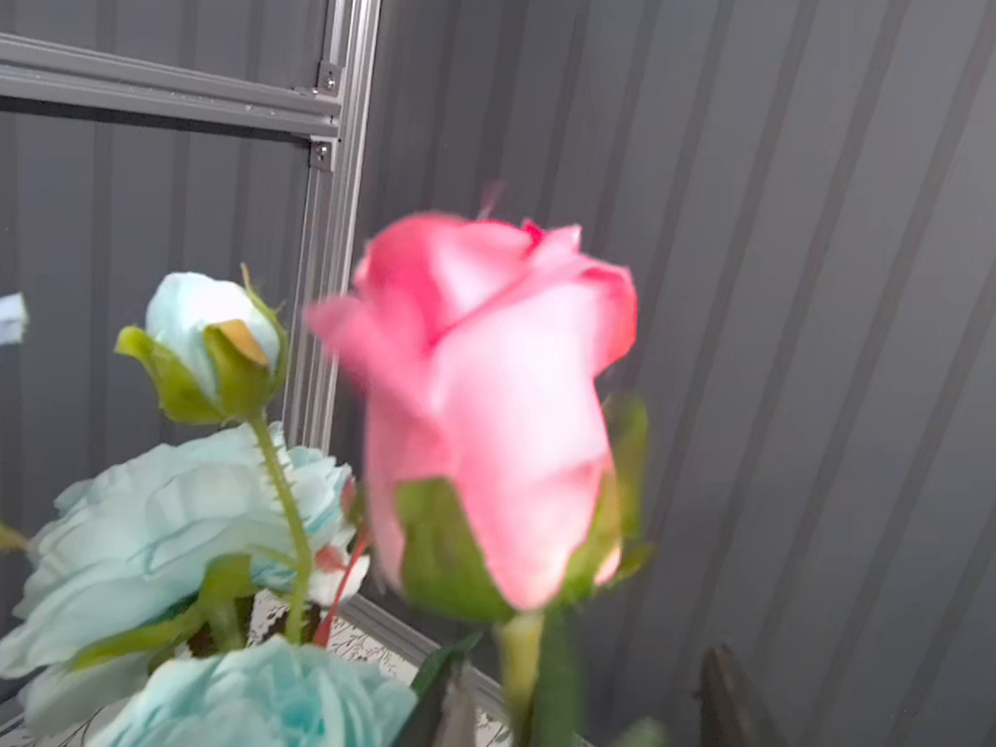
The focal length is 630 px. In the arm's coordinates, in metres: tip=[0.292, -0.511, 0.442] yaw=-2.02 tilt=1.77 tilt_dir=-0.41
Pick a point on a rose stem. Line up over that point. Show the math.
Rose stem: at (260, 424)
Going straight down, the gripper lands at: (581, 687)
Gap right in the picture ≈ -0.073 m
Gap up in the picture ≈ 0.052 m
Picture right, in the arm's axes = (cos(yaw), sin(yaw)) = (cos(-2.02), sin(-2.02)) = (-0.434, -0.901)
Picture up, in the arm's axes = (-sin(yaw), cos(yaw)) = (0.901, -0.434)
Move = gap right × picture right + gap up × picture up = -0.073 × (-0.434, -0.901) + 0.052 × (0.901, -0.434) = (0.079, 0.043) m
New position = tip + move = (0.292, -0.511) + (0.079, 0.043) = (0.371, -0.468) m
Distance to move = √(0.079² + 0.043²) = 0.090 m
Lined up before the move (within 0.02 m)? 0.090 ≥ 0.02, so no
